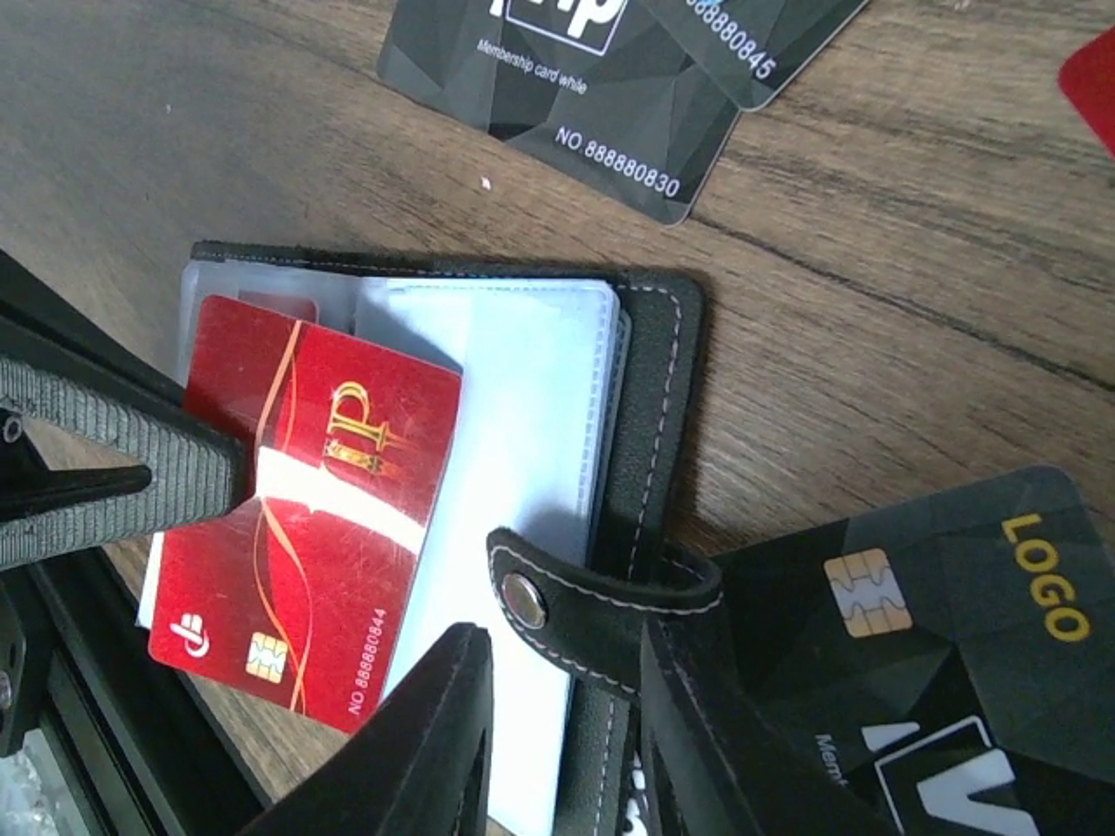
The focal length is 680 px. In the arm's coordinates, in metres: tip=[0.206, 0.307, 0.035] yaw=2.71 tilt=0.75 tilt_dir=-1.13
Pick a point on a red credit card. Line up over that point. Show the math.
Red credit card: pixel (281, 601)
Where the gripper would land: (585, 653)
Offset right in the image ≈ -0.074 m
Offset up in the image ≈ -0.003 m
Image right, in the arm's axes = (cos(yaw), sin(yaw)) = (cos(2.71), sin(2.71)) = (-0.908, 0.418)
Image up, in the arm's axes = (-sin(yaw), cos(yaw)) = (-0.418, -0.908)
Move = offset right × image right + offset up × image up = -0.074 × (-0.908, 0.418) + (-0.003) × (-0.418, -0.908) = (0.068, -0.028) m
Target = tip + move = (0.206, 0.307) + (0.068, -0.028) = (0.274, 0.279) m
Length of the move = √(0.068² + (-0.028)²) = 0.074 m
Lined up before moving (within 0.02 m)? 0.074 ≥ 0.02, so no
